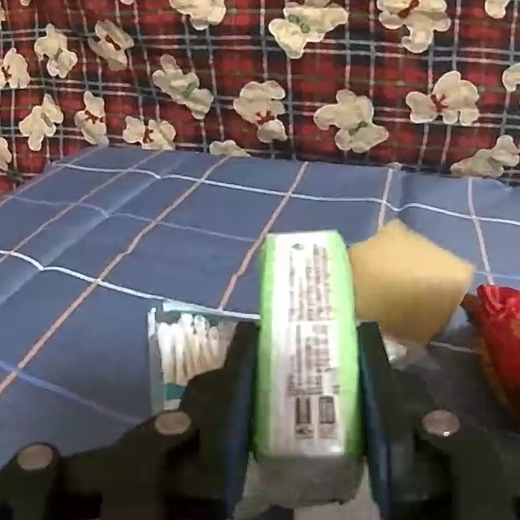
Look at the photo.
Which is it for the green tissue pack at pixel <309, 346> to reach the yellow sponge at pixel <410, 286>: farther from the camera, or closer to it?
farther
Which way must the yellow sponge at pixel <410, 286> move to reach the green tissue pack at pixel <309, 346>, left or right?
left
Is the green tissue pack at pixel <309, 346> too big across to fit between gripper fingers set to 4 centimeters? Return a boolean.
false
